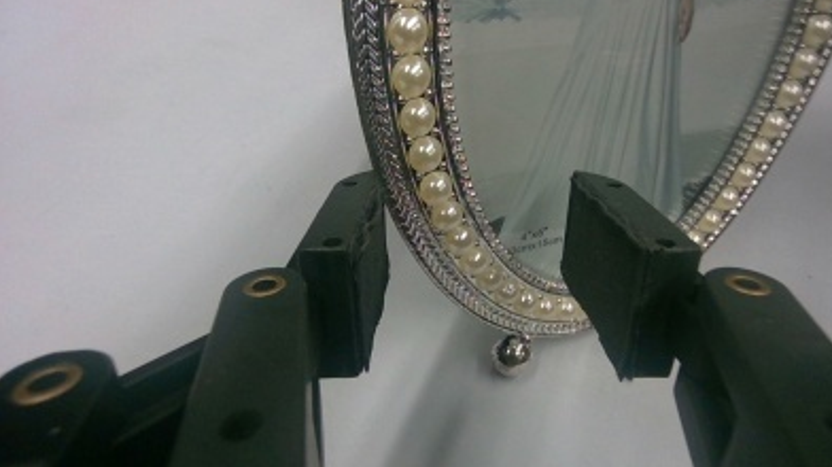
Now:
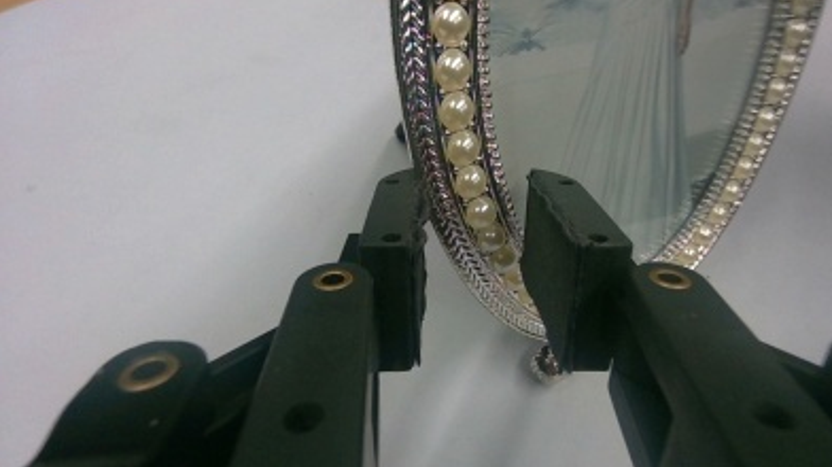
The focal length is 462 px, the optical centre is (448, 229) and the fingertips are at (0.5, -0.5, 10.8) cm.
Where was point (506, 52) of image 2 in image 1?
[474, 18]
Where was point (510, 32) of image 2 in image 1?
out of view
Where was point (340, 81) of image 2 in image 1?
[303, 67]
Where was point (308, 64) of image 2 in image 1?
[269, 49]
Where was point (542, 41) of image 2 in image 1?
[517, 10]
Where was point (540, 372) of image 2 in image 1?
[498, 363]
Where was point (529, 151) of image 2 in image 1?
[495, 129]
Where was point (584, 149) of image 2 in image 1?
[561, 134]
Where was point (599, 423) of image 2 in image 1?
[562, 414]
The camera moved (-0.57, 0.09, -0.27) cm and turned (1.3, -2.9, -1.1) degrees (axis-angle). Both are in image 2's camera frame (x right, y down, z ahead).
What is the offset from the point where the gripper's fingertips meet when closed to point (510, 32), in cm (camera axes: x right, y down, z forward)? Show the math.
In image 1: out of view, so can't triangulate
Depth by eye: about 10.8 cm
Right of the camera = (x - centre x) * depth / focal length = (510 - 448) * 10.8 / 462 = 1.4 cm
Down from the camera = (y - centre y) * depth / focal length = (32 - 229) * 10.8 / 462 = -4.6 cm
From the fingertips = (right, down, depth) - fingertips = (1.4, -4.6, 10.8) - (0.5, -0.5, 10.8) = (0.9, -4.1, 0.0) cm
Between the fingers? no
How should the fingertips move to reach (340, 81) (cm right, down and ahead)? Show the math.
In image 1: (303, 67)
Lens distortion: small
With the camera's turn undone = (303, 67) rotated by (-1.3, 2.9, 1.1) degrees = (332, 78)
Shift in x = 332 - 340 = -8 px, too small to triangulate
Depth by eye: about 24.5 cm
Right of the camera = (x - centre x) * depth / focal length = (340 - 448) * 24.5 / 462 = -5.7 cm
Down from the camera = (y - centre y) * depth / focal length = (81 - 229) * 24.5 / 462 = -7.8 cm
From the fingertips = (right, down, depth) - fingertips = (-5.7, -7.8, 24.5) - (0.5, -0.5, 10.8) = (-6.2, -7.3, 13.7) cm
Between the fingers? no
